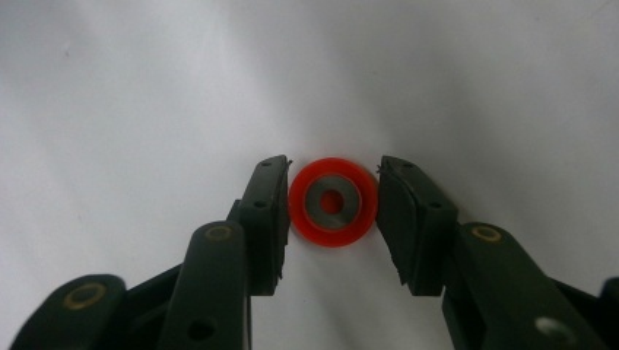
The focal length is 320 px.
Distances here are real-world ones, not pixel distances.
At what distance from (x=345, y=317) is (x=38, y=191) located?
125 millimetres

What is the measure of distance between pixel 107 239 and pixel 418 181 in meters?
0.112

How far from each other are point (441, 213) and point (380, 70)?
0.199 ft

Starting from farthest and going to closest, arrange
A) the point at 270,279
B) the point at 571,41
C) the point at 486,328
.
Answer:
the point at 571,41 > the point at 270,279 > the point at 486,328

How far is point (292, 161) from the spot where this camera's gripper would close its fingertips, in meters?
0.020

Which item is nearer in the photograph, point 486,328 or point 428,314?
point 486,328

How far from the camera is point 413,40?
0.111 m

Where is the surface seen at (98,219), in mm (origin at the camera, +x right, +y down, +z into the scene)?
(-79, 16, 119)

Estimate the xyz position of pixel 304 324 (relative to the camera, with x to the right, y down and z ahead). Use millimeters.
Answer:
(-1, 52, 111)

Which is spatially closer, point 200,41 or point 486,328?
point 486,328

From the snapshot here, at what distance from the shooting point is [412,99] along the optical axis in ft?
0.362

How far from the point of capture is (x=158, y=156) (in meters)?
0.118

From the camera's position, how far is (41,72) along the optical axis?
0.123 m

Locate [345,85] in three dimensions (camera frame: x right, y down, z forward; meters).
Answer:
(0.013, -0.032, 0.112)

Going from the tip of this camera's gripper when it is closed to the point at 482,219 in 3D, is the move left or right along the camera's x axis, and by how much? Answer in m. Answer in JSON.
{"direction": "right", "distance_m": 0.050}

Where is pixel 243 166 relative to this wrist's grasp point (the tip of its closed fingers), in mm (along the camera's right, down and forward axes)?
(-33, -11, 2)

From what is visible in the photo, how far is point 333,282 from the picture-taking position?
110 millimetres

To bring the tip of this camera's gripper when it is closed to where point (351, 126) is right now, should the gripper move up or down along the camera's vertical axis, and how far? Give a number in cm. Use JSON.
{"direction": "up", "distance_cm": 2.6}

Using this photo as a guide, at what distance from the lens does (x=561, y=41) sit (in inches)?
4.19

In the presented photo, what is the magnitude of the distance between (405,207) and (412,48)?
0.206 feet

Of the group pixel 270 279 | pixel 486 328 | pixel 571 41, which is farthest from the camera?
pixel 571 41

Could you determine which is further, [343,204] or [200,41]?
[200,41]

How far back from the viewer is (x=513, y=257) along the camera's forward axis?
2.50 inches

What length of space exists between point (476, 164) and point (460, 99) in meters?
0.023

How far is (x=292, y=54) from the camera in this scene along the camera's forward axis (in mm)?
115

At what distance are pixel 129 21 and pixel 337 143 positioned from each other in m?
0.093

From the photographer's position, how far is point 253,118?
115 mm
